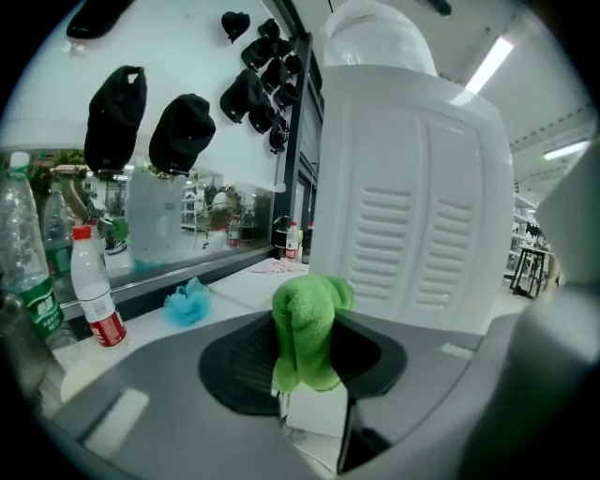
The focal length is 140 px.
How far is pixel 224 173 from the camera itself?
1.613 feet

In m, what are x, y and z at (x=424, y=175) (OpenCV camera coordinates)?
(0.124, -0.064, 0.107)

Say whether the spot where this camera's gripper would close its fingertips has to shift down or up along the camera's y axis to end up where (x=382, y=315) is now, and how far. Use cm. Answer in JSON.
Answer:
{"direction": "down", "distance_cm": 3.4}

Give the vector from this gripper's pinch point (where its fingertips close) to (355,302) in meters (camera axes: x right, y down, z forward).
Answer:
(0.056, 0.018, 0.037)

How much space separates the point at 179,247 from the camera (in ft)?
1.310

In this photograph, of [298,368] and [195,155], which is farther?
[195,155]

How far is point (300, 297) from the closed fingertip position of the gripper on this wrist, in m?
0.041

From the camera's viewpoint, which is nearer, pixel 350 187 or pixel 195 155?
pixel 350 187

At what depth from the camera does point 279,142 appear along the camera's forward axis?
726 millimetres

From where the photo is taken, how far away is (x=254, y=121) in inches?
20.71

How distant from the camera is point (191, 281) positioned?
1.066 ft

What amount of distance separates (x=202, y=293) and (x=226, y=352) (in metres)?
0.357

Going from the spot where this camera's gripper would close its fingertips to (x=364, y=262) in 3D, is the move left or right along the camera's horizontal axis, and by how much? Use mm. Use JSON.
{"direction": "right", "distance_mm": 60}

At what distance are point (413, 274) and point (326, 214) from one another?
0.375 feet

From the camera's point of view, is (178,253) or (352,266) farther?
(178,253)

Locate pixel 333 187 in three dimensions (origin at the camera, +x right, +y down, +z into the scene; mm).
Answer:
(34, -54, 138)

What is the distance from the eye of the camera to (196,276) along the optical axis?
360 millimetres

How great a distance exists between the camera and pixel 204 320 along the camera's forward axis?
0.270 m

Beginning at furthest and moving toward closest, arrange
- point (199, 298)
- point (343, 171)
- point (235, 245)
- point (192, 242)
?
point (235, 245) > point (192, 242) > point (199, 298) > point (343, 171)

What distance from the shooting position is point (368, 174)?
0.410 ft

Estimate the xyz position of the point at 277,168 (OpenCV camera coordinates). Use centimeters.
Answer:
(-13.7, -45.4, 83.4)

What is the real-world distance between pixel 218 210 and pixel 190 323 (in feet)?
1.441

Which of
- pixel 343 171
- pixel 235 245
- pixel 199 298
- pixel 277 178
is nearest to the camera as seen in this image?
pixel 343 171

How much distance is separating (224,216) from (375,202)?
608mm

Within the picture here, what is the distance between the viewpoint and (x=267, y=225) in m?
0.908

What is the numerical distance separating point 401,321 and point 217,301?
16.12 inches

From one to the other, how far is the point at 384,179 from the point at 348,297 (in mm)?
116
